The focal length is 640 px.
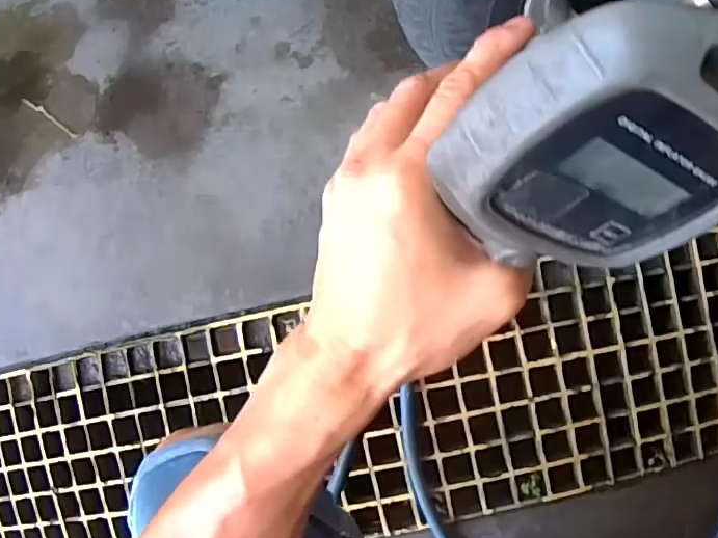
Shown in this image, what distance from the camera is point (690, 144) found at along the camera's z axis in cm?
16.8

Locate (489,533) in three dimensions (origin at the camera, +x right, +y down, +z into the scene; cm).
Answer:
(13.7, 29.4, 65.7)

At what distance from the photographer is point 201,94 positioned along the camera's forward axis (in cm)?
73.1

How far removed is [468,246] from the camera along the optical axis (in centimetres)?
23.8

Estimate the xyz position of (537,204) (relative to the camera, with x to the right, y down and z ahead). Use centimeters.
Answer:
(5.7, -2.2, 20.1)

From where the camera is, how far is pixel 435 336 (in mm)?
243

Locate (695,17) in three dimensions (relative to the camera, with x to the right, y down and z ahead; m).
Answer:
(0.082, -0.068, 0.139)

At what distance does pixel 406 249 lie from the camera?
0.233m

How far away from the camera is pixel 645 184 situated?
188 millimetres

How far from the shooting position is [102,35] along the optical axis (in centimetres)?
74.5

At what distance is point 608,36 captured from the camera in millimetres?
147

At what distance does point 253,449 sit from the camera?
0.259 m
